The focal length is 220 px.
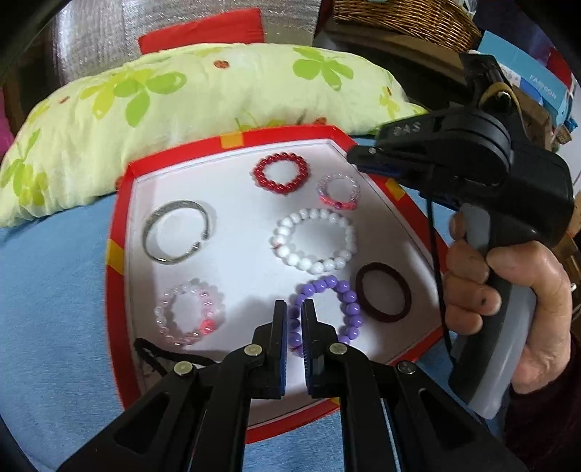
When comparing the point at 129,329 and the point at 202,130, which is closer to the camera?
the point at 129,329

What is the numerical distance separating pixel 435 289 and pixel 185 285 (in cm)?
21.0

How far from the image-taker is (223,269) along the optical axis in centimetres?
15.9

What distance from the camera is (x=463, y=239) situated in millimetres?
101

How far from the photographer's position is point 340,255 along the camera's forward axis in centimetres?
17.4

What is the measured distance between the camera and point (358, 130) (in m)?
0.28

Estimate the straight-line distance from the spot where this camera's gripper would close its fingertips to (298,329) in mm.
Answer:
22

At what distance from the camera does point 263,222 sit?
0.19 meters

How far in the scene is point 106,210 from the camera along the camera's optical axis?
0.603 feet

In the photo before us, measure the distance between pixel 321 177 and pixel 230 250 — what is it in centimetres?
12.9

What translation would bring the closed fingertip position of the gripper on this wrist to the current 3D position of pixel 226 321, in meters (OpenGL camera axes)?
(-0.042, -0.013, -0.007)

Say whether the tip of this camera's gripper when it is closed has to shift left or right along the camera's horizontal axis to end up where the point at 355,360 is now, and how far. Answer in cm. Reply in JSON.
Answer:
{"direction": "right", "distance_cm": 2.4}

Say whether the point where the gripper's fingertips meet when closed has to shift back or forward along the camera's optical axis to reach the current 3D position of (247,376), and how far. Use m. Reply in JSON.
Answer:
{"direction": "back", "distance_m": 0.063}

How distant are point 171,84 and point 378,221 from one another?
25.9 cm

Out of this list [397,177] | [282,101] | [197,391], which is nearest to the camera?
[197,391]

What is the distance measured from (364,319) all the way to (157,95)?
284 mm

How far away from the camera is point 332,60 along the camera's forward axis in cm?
23.0

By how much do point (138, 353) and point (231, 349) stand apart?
0.07m

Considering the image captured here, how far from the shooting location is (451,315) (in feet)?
0.31

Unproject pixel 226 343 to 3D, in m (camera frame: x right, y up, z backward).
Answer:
(-0.041, -0.060, -0.130)

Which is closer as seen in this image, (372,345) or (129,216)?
(372,345)

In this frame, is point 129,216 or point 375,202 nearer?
point 129,216

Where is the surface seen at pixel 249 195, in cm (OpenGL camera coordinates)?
(-3.8, 5.0, -20.3)

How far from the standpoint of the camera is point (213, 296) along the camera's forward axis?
5.77 inches

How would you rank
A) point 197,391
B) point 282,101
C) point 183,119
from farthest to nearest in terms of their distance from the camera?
1. point 282,101
2. point 183,119
3. point 197,391

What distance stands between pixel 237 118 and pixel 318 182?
0.12 metres

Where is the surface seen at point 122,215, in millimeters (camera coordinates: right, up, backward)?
(-153, 31, -160)
